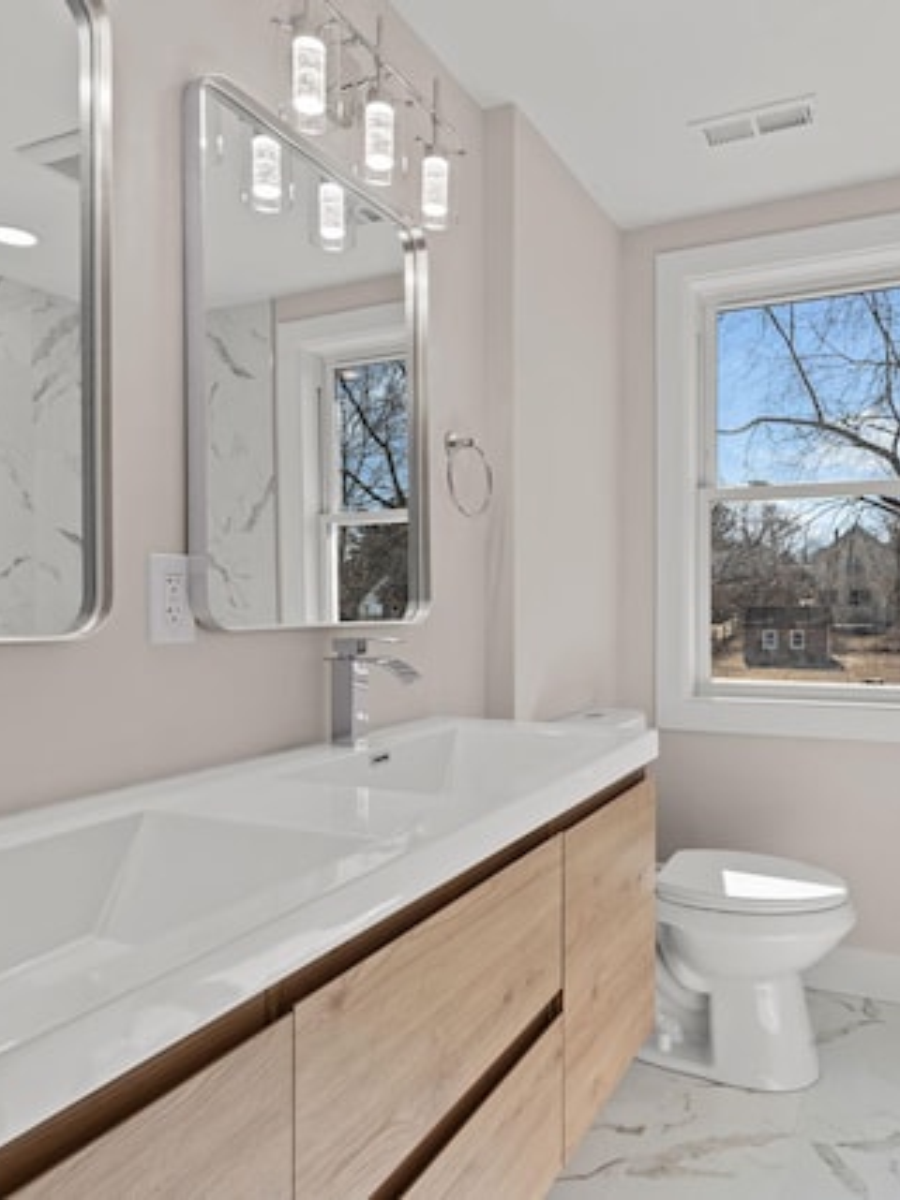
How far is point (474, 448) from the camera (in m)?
2.02
